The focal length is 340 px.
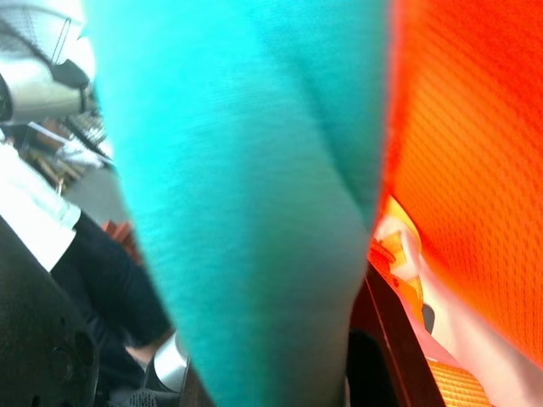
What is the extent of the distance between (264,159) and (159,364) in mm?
413

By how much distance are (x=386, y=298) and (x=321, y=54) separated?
1.97 inches

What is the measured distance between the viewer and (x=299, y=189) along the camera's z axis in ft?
0.20

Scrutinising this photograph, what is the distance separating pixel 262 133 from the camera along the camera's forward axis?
0.06 meters

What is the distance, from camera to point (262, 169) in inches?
2.39

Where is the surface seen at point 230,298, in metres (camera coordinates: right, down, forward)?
(-0.007, 0.017, 0.061)

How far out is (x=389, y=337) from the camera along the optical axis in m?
0.06

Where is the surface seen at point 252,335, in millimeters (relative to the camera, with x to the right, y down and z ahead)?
(-3, 24, 59)

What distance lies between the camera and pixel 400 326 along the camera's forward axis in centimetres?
6.5

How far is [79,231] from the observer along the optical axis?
803 mm

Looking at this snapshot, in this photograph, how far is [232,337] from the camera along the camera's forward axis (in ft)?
0.20

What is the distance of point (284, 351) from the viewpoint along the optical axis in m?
0.06
